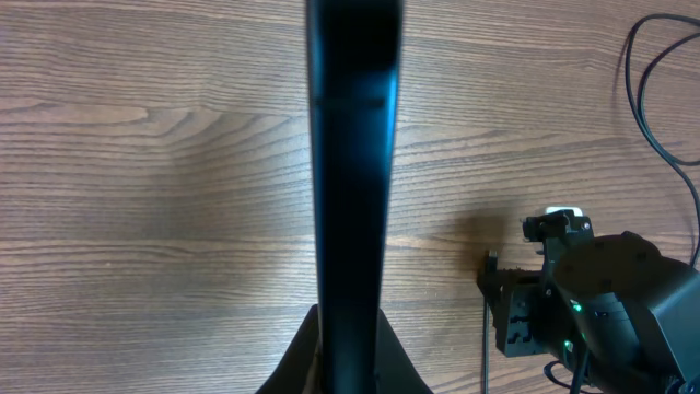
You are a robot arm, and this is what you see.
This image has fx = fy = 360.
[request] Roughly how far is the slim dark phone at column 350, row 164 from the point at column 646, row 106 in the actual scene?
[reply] Estimated: 55.4 cm.
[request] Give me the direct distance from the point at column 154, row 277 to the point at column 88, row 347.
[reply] About 8.8 cm.
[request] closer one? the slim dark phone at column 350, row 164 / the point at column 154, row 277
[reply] The slim dark phone at column 350, row 164 is closer to the camera.
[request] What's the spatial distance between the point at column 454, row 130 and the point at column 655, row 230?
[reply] Roughly 31.3 cm.
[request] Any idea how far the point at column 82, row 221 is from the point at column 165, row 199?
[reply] They're about 7.4 cm apart.
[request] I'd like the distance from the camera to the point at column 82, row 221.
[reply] The point at column 82, row 221 sits about 32.3 cm away.
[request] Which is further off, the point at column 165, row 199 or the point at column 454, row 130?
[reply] The point at column 454, row 130 sits farther back.
